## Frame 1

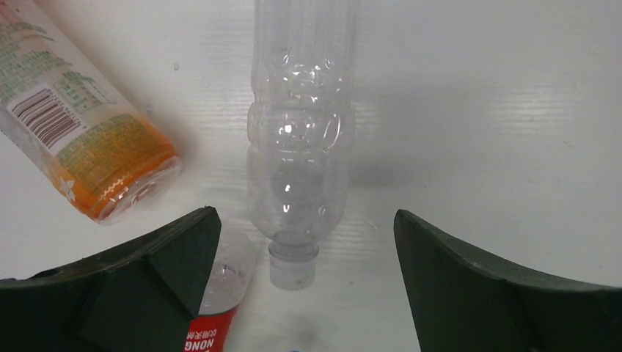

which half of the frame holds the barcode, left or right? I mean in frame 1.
Left.
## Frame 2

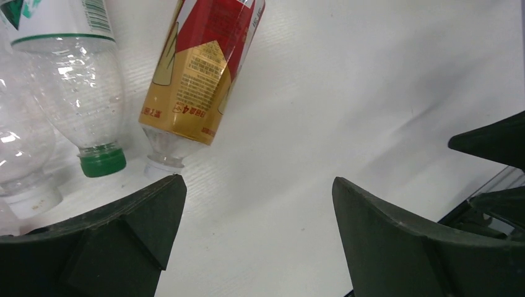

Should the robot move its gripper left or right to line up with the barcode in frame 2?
Left.
